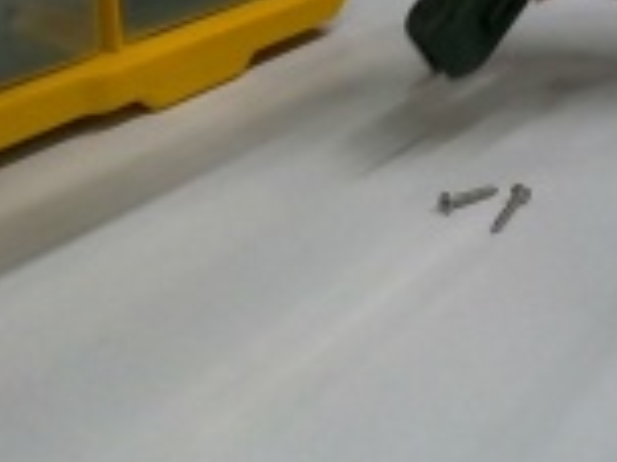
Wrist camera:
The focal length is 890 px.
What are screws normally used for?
Fastening things together.
please estimate depth for the screws seen at column 455, row 202
Measure in inches.
11.6 inches
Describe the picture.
Two small metal screws lie on a pale surface, with part of a yellow-framed object at the upper left and a dark object at the top right.
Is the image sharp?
No, it's rather blurry.
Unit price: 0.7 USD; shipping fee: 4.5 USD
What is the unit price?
The unit price is 0.7 USD.
